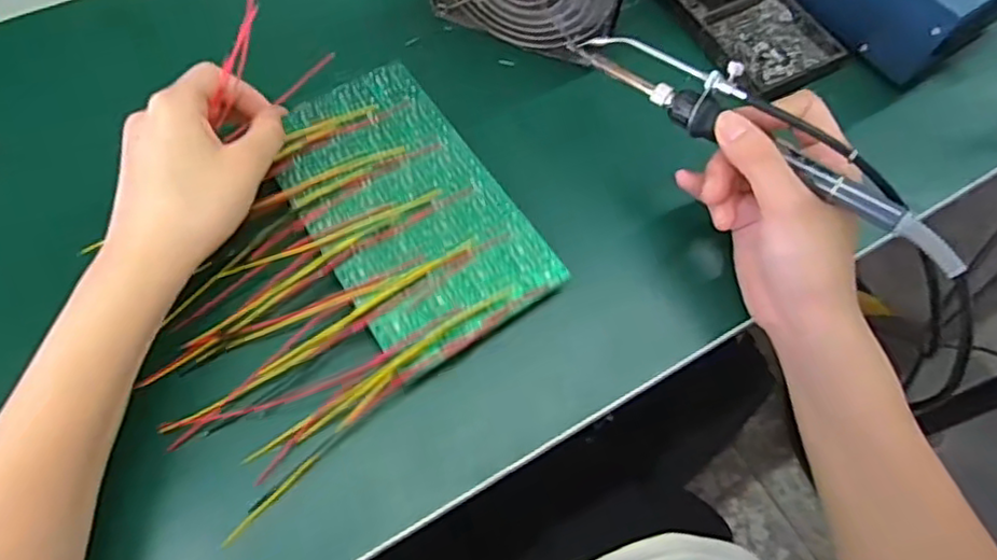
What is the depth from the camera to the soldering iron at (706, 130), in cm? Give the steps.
Opposite edges: (589, 42), (966, 268)
True span parallel to the image plane ~ 21.7 cm
Apparent span = sqrt((966 - 589)**2 + (268 - 42)**2) = 440 px
Focal length ~ 690 px
Distance = focal length * true span / apparent span = 690 * 21.7 / 440 = 34.0 cm
